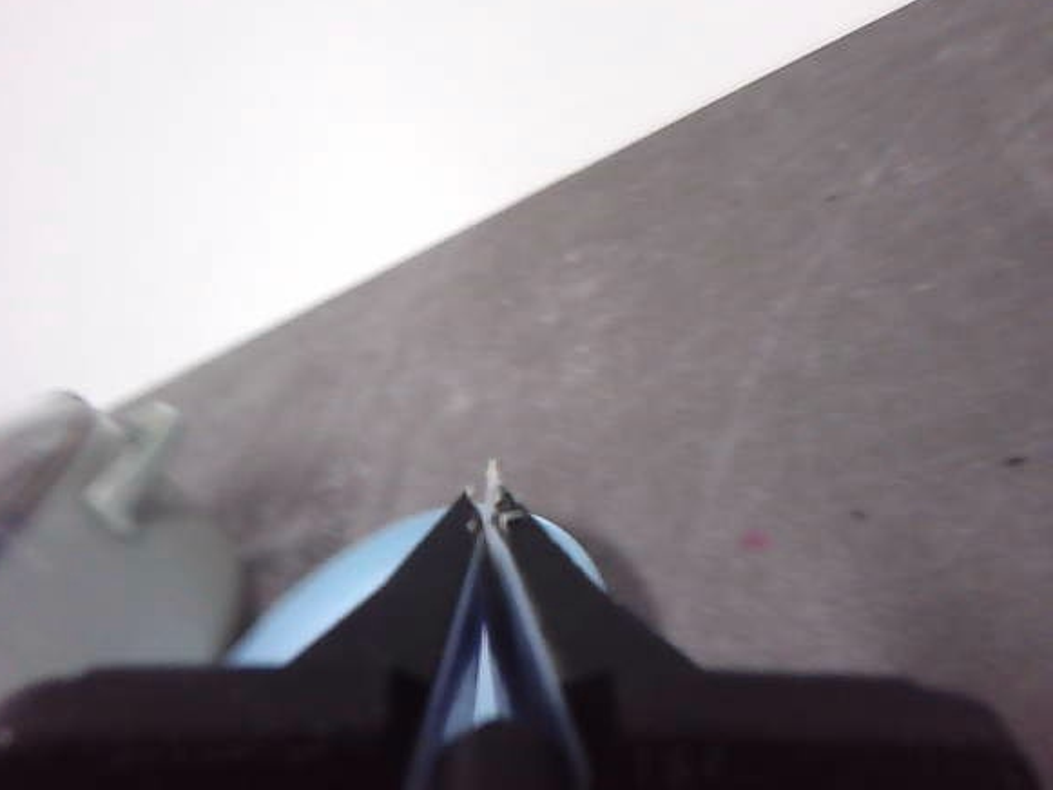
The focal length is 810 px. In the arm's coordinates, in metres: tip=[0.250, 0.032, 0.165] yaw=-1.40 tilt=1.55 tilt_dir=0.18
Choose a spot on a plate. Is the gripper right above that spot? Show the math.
Plate: pixel (330, 602)
Where the gripper would land: below the picture
Offset right in the picture ≈ -0.147 m
Offset up in the picture ≈ 0.193 m
Picture right, in the arm's axes = (cos(yaw), sin(yaw)) = (cos(-1.40), sin(-1.40)) = (0.170, -0.985)
Picture up, in the arm's axes = (-sin(yaw), cos(yaw)) = (0.985, 0.170)
Move = offset right × picture right + offset up × picture up = -0.147 × (0.170, -0.985) + 0.193 × (0.985, 0.170) = (0.165, 0.178) m
New position = tip + move = (0.250, 0.032) + (0.165, 0.178) = (0.415, 0.210) m
Distance to move = √(0.165² + 0.178²) = 0.243 m
Lined up (within 0.02 m)? 0.243 ≥ 0.02, so no
